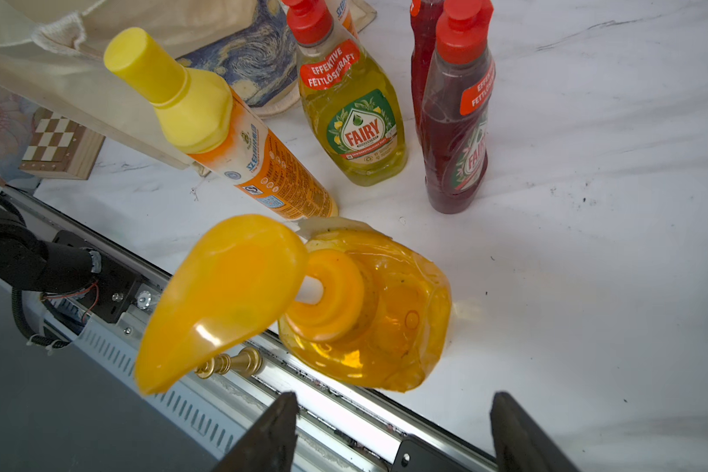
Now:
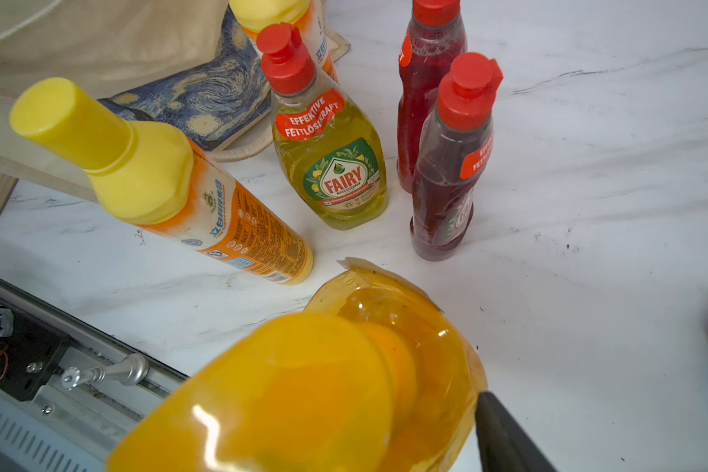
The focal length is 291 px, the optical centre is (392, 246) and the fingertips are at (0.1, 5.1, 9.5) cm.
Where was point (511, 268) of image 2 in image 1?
[524, 221]
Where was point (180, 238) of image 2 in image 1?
[223, 170]
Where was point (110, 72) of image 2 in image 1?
[170, 38]
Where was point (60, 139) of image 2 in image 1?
[136, 74]
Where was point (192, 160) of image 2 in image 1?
[231, 103]
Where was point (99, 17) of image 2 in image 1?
out of view
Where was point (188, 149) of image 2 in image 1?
[229, 93]
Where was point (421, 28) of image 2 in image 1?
out of view
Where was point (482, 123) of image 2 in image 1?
[477, 56]
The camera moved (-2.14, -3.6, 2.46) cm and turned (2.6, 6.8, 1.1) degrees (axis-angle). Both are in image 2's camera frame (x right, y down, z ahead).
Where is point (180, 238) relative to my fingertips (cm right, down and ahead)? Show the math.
In image 1: (223, 170)
Lens distortion: small, but non-square pixels can throw off triangulation
Estimated depth ≈ 17.5 cm
Right of the camera = (x - centre x) * depth / focal length = (180 - 392) * 17.5 / 291 = -12.7 cm
Down from the camera = (y - centre y) * depth / focal length = (238 - 246) * 17.5 / 291 = -0.5 cm
Offset = (right, down, depth) - fingertips = (-12.7, -0.5, 17.5) - (0.1, 5.1, 9.5) = (-12.8, -5.6, 8.0) cm
Would the fingertips close on that exact spot? no
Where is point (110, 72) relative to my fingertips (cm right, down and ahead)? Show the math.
In image 1: (170, 38)
Lens distortion: small, but non-square pixels can throw off triangulation
Estimated depth ≈ 18.9 cm
Right of the camera ≈ -18.4 cm
Down from the camera ≈ -10.5 cm
Offset = (right, down, depth) - fingertips = (-18.4, -10.5, 18.9) - (0.1, 5.1, 9.5) = (-18.5, -15.6, 9.4) cm
Would the fingertips close on that exact spot? no
